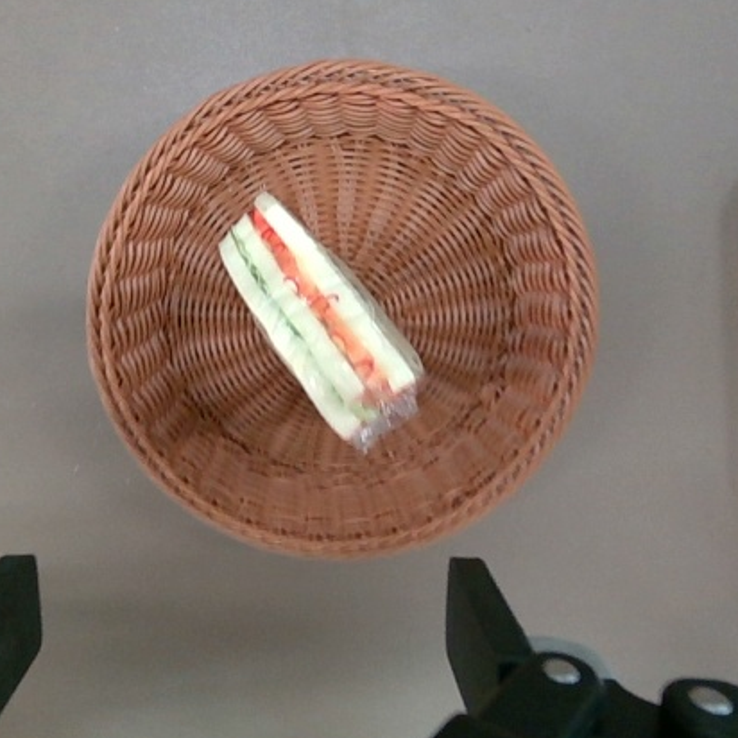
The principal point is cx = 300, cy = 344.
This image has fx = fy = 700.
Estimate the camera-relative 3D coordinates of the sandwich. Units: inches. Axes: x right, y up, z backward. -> 0.4, 0.5, -13.9
